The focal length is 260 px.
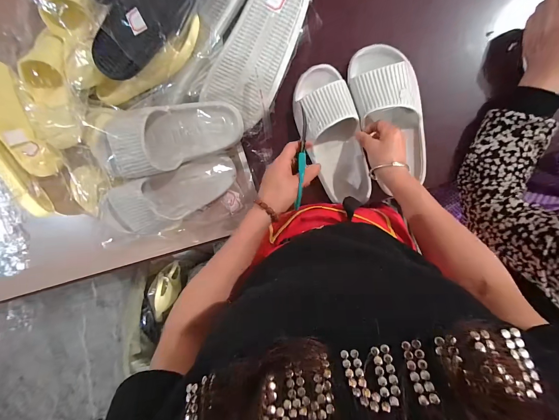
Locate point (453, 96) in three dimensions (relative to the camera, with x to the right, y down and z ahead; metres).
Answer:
(0.439, -0.288, 0.665)

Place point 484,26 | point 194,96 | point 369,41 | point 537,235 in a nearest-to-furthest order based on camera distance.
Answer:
point 537,235, point 194,96, point 484,26, point 369,41

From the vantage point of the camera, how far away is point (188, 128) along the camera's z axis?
0.446 m

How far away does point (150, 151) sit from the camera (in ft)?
1.399

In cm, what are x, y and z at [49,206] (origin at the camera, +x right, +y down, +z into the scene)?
(-48.4, -0.8, 55.5)

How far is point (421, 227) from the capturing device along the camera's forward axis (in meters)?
0.360

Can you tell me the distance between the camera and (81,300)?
150.5 cm

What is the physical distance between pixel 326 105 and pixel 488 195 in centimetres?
30.4

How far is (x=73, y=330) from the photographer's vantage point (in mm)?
1442

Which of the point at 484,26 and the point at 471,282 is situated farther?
the point at 484,26

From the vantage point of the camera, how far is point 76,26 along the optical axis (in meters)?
0.472

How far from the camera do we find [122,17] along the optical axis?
0.411 metres

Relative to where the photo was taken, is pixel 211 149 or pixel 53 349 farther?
pixel 53 349

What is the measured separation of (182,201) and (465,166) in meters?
0.520

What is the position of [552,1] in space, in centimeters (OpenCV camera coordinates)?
(39.2, -29.9, 37.9)

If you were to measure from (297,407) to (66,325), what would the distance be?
1.837 m

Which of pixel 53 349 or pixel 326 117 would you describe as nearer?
pixel 326 117

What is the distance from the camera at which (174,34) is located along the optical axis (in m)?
0.423

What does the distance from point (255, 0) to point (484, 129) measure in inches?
17.19

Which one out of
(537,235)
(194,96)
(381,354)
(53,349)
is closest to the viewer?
(381,354)

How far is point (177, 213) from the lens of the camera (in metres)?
0.511

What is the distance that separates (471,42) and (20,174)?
3.286 feet

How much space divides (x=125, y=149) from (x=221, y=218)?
0.217 metres
